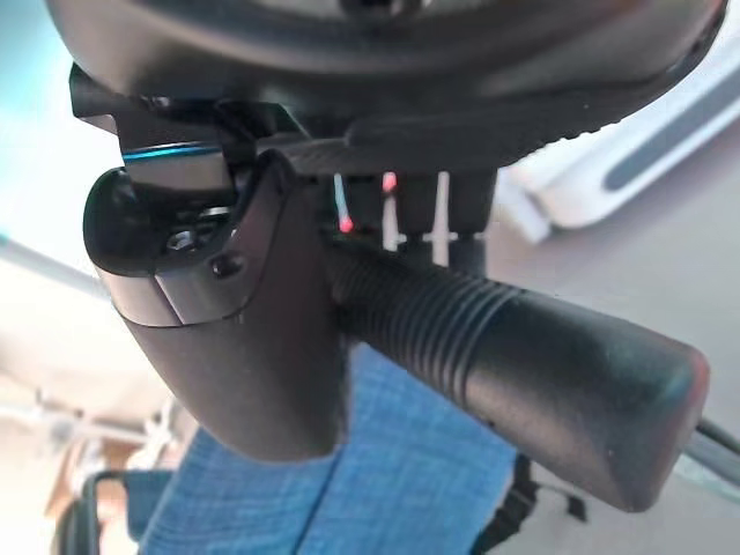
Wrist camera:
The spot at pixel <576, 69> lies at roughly 51 mm from the camera.
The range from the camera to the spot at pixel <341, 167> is 77 mm.
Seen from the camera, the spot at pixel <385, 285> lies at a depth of 90 mm.
